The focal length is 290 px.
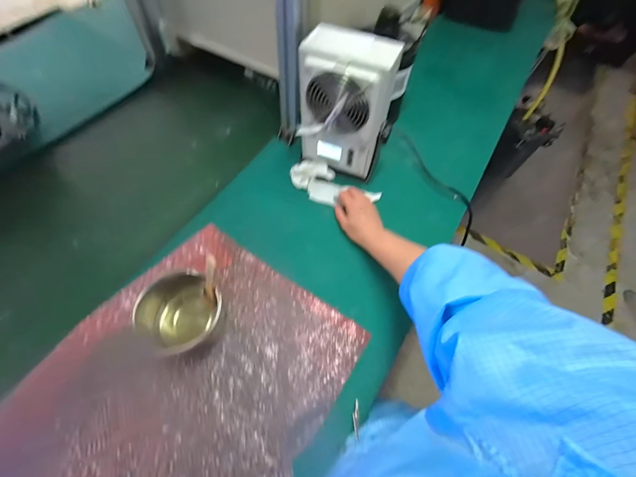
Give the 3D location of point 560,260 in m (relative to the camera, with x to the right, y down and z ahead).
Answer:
(1.343, 0.120, 1.620)

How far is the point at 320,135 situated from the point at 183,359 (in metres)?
0.461

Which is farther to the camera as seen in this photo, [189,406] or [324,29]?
[324,29]

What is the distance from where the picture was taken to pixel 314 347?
46.4 cm

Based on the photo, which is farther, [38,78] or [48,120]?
[38,78]

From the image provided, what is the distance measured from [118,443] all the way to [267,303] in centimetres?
27.0

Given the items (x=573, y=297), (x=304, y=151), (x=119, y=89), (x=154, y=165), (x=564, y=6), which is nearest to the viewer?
(x=304, y=151)

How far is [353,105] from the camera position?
0.491 metres

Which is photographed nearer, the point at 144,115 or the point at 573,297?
the point at 144,115

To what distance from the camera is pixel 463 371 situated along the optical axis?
0.231 meters

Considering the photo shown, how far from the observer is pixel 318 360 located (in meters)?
0.455

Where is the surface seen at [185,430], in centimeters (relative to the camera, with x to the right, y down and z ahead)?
(-18.4, 26.8, 40.7)

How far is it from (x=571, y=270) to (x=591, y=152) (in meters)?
1.145

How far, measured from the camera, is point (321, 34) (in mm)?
482

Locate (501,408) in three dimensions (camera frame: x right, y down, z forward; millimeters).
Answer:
(127, 118, 203)

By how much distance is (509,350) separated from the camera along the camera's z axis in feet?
0.725

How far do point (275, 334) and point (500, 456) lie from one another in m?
0.336

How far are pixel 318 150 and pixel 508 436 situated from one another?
549mm

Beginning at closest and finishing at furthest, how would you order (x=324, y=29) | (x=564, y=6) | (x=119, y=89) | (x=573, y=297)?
(x=324, y=29)
(x=119, y=89)
(x=564, y=6)
(x=573, y=297)

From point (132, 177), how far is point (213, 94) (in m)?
0.363

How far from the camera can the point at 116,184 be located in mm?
843

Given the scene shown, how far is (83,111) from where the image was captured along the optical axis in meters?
0.758

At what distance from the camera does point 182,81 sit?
882 millimetres
